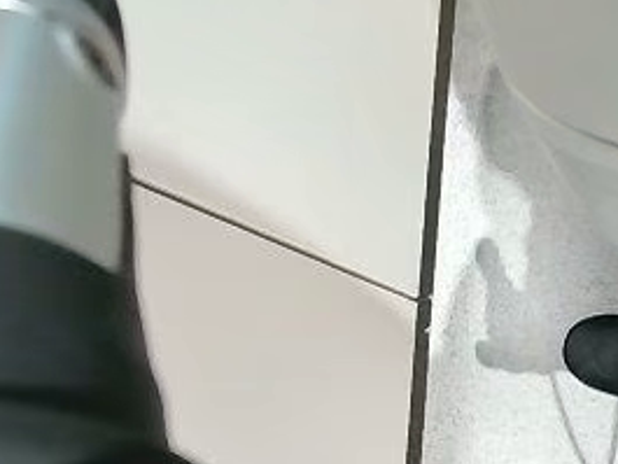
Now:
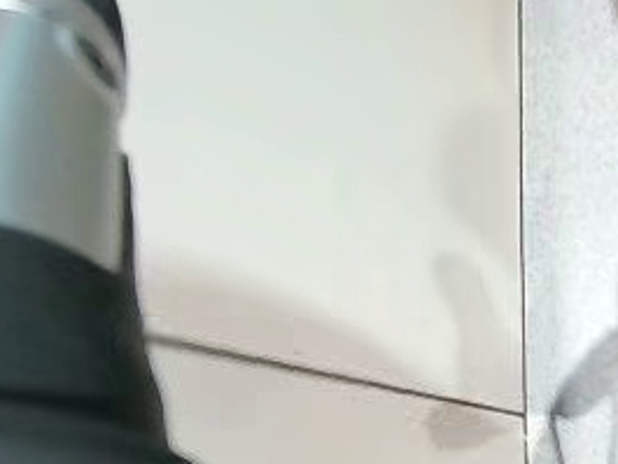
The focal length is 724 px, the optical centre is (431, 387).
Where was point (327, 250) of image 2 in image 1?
[175, 77]
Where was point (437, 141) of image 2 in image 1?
[325, 0]
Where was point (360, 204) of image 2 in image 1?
[219, 41]
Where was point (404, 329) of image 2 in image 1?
[269, 178]
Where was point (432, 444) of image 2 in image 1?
[296, 295]
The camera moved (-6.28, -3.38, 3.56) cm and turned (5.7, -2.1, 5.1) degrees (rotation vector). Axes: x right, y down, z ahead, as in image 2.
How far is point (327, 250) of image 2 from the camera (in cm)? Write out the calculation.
Match in image 1: (175, 77)
Lens distortion: too large to triangulate
Depth ≈ 28.1 cm
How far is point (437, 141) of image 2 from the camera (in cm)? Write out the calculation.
Match in image 1: (325, 0)
Lens distortion: too large to triangulate
Depth ≈ 39.0 cm
